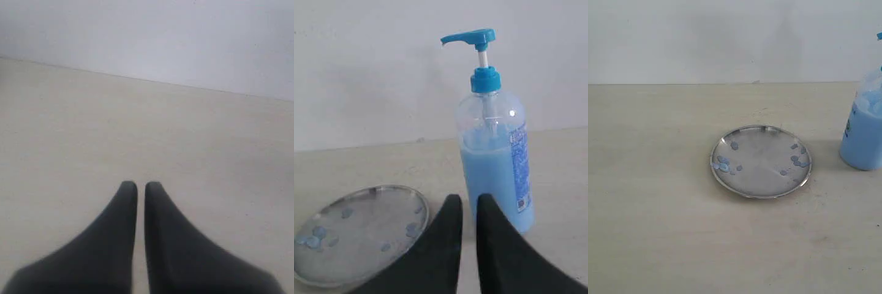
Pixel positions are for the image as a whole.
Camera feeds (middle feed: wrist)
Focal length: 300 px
- Tell me how much farther the gripper must advance to line up with the blue bottle located at <495, 125>. I need it in centimeters. Format: JSON
- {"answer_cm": 22.4}
- Tell me how much farther the gripper must advance to line up with the steel plate located at <370, 227>. I need it in centimeters. Format: JSON
- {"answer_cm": 30.1}
- Estimate how far the steel plate located at <370, 227> sits to the left or right of the gripper tips. I need it in centimeters. Format: JSON Count right as positive.
- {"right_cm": -15.8}
- left or right to line up w/ the blue bottle located at <495, 125>? Format: JSON
- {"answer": "right"}
- Based on the hand-eye camera, up or down to aim at the steel plate located at <370, 227>? Format: JSON
- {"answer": "down"}
